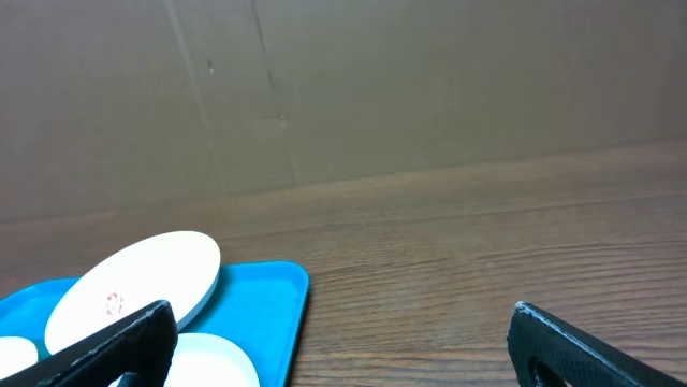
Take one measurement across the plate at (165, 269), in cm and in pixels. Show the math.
Actual size ~ 18.4 cm
Opposite edges: (59, 302), (216, 273)
Apparent size = sqrt((216 - 59)**2 + (302 - 273)**2) = 160 px
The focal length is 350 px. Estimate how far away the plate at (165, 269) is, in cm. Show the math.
Depth = focal length * actual size / apparent size = 350 * 18.4 / 160 = 40.2 cm
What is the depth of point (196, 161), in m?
0.65
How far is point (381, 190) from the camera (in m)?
0.57
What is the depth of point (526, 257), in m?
0.37
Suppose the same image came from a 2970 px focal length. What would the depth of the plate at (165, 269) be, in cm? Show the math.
Depth = focal length * actual size / apparent size = 2970 * 18.4 / 160 = 341.5 cm
